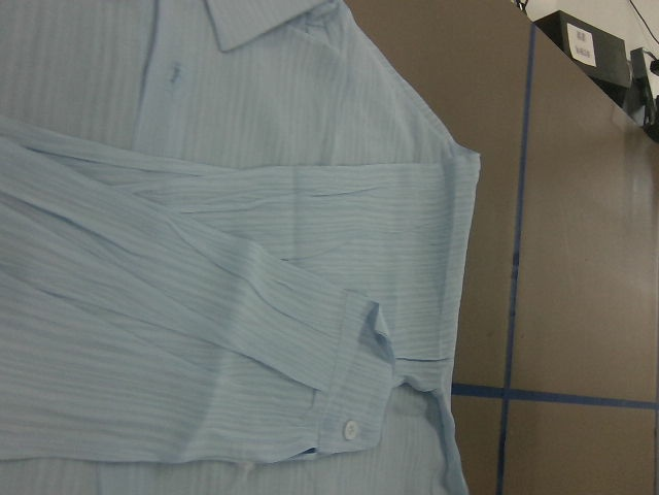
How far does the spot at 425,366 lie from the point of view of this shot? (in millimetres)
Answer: 372
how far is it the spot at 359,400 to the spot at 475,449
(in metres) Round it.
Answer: 0.15
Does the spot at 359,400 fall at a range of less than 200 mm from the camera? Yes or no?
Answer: No
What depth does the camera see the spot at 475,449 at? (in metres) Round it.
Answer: 0.42
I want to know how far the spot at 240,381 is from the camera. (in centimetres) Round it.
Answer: 28
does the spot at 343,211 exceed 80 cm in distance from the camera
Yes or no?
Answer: No
